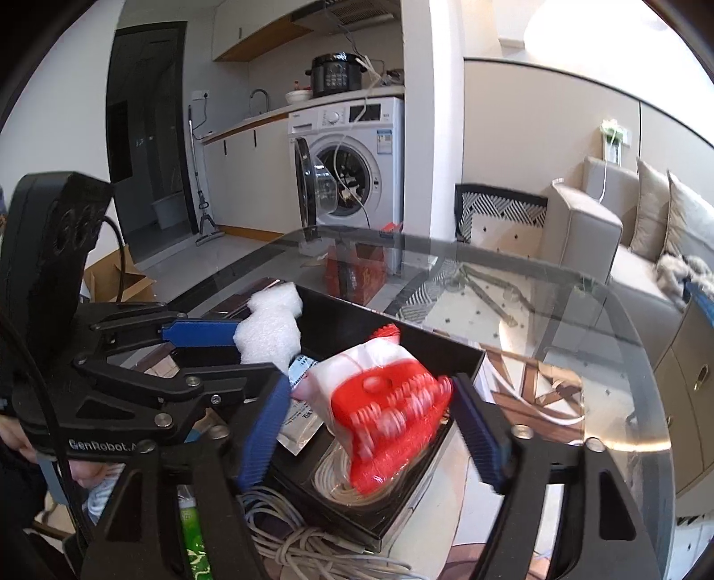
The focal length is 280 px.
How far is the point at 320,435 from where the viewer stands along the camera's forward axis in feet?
0.593

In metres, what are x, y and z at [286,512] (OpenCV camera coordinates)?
(-0.050, 0.122, 0.125)

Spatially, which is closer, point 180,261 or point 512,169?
point 512,169

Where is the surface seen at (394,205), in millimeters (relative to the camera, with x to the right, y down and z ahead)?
(105, -448, 1119)

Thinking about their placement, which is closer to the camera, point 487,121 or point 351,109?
point 351,109

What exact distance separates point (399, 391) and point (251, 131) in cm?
189.8

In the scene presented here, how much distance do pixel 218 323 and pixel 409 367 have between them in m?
0.127

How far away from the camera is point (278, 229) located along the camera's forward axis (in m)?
1.733

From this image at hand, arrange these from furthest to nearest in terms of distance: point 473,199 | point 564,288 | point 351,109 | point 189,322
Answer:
point 473,199
point 351,109
point 564,288
point 189,322

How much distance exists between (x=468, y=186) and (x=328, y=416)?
156.3 cm

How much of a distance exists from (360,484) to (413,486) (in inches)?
0.97

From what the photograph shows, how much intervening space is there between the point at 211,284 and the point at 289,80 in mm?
2079

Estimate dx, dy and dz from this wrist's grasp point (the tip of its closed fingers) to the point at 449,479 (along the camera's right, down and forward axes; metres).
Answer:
(0.052, 0.078, 0.023)

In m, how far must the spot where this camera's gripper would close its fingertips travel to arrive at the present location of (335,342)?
0.095

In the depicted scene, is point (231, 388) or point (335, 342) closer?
point (231, 388)

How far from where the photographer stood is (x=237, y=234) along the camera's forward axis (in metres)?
1.987

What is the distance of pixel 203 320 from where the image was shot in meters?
0.154

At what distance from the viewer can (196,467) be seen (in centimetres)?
5.3

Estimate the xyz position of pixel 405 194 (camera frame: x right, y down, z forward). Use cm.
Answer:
(15.0, -48.8, 109.3)

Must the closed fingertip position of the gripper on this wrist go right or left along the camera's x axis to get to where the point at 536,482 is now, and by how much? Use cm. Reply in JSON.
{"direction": "right", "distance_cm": 4.2}

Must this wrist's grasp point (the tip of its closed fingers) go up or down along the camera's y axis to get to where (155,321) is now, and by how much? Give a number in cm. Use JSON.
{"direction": "up", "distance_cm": 2.9}

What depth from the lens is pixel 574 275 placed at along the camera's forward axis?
40.7cm

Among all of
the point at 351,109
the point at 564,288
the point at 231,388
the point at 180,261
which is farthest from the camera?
the point at 180,261

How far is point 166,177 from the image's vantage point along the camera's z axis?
80.77 inches

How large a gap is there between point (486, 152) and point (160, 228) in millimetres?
3139

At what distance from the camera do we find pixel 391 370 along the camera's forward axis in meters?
0.106

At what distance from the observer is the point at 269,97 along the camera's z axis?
1657mm
